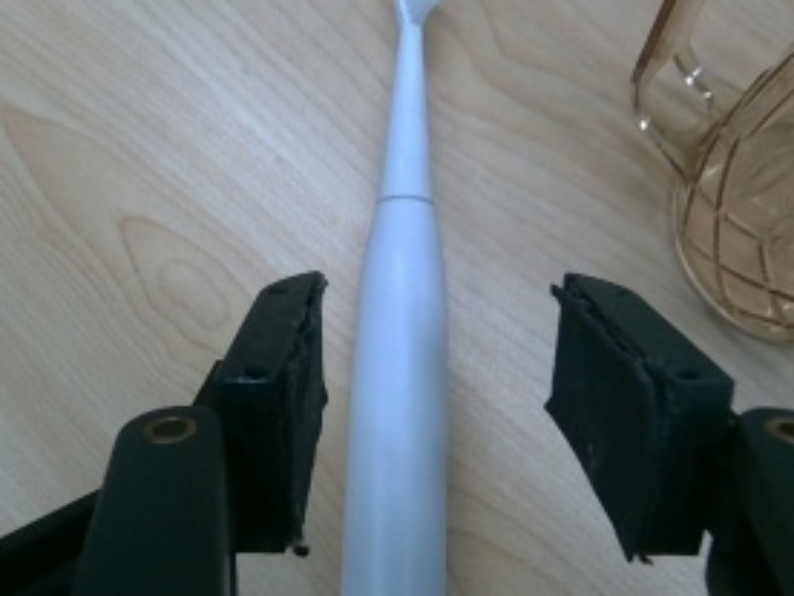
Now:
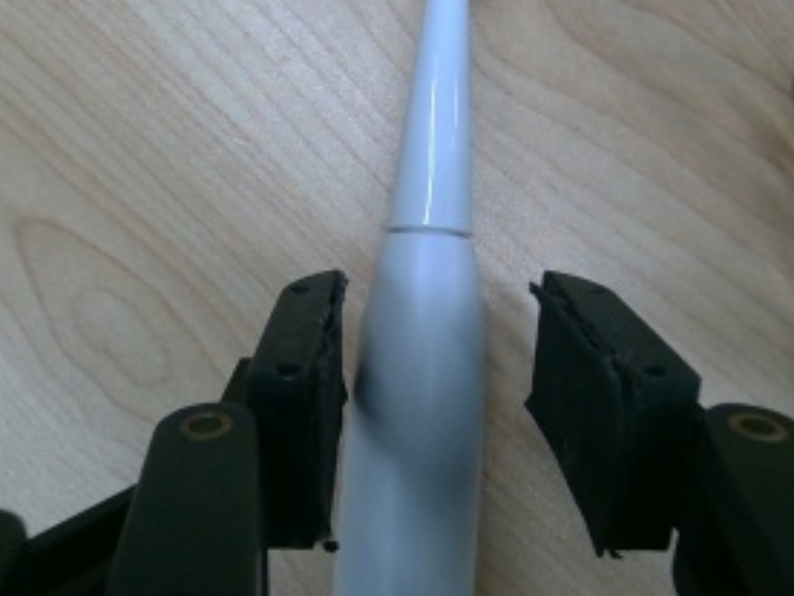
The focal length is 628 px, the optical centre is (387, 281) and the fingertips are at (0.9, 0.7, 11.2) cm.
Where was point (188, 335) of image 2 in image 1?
[241, 290]
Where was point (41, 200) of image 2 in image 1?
[139, 204]
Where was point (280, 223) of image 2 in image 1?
[304, 213]
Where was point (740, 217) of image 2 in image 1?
[617, 195]
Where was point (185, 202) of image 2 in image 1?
[239, 202]
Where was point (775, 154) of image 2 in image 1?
[635, 154]
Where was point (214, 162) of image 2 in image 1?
[258, 175]
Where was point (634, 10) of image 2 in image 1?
[534, 70]
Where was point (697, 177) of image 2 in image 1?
[586, 171]
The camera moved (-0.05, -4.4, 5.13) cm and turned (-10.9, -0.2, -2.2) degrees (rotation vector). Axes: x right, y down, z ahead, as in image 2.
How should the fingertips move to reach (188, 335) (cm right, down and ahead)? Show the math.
Same point in image 1: (241, 290)
Lens distortion: small
With the camera's turn undone = (241, 290) rotated by (10.9, 0.2, 2.2) degrees = (243, 164)
Shift in y = 164 - 335 = -171 px
Pixels from centre = 164 - 281 = -117 px
Depth = (focal length * move down - pixels from centre * move ahead) / shift = (628 * (-4.4) - (-117) * 5.13) / (-171) = (-2763.2 - (-600.21)) / (-171) = -2162.99 / (-171) = 12.6 cm
Right of the camera = (x - centre x) * depth / focal length = (188 - 387) * 12.6 / 628 = -4.0 cm
Down from the camera = (y - centre y) * depth / focal length = (335 - 281) * 12.6 / 628 = 1.1 cm
From the fingertips = (right, down, depth) - fingertips = (-4.0, 1.1, 12.6) - (0.9, 0.7, 11.2) = (-4.9, 0.4, 1.4) cm
Between the fingers? maybe
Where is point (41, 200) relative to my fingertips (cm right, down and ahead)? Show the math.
Same point in image 1: (139, 204)
Lens distortion: small
With the camera's turn undone = (139, 204) rotated by (10.9, 0.2, 2.2) degrees = (136, 68)
Shift in y = 68 - 200 = -132 px
Pixels from centre = 68 - 281 = -213 px
Depth = (focal length * move down - pixels from centre * move ahead) / shift = (628 * (-4.4) - (-213) * 5.13) / (-132) = (-2763.2 - (-1092.69)) / (-132) = -1670.51 / (-132) = 12.7 cm
Right of the camera = (x - centre x) * depth / focal length = (41 - 387) * 12.7 / 628 = -7.0 cm
Down from the camera = (y - centre y) * depth / focal length = (200 - 281) * 12.7 / 628 = -1.6 cm
From the fingertips = (right, down, depth) - fingertips = (-7.0, -1.6, 12.7) - (0.9, 0.7, 11.2) = (-7.9, -2.3, 1.5) cm
Between the fingers? no
